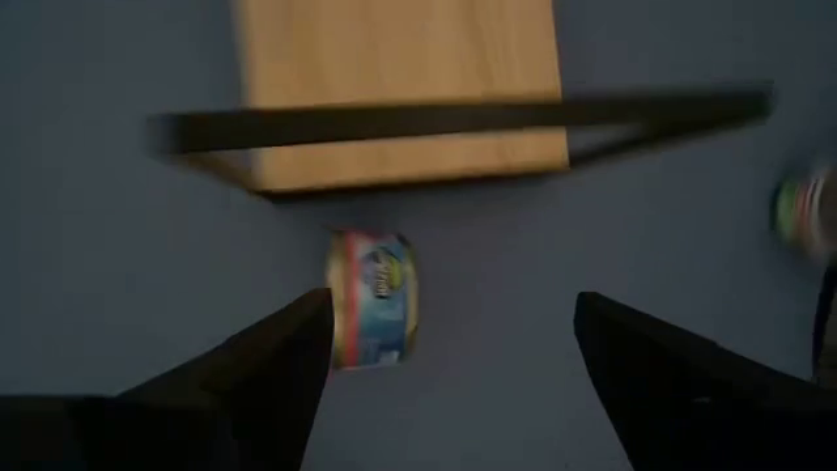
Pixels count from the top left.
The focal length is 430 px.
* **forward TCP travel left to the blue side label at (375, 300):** 0.102 metres
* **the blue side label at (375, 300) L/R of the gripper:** Left
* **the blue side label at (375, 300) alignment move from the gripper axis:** Left by 0.034 metres; down by 0.051 metres
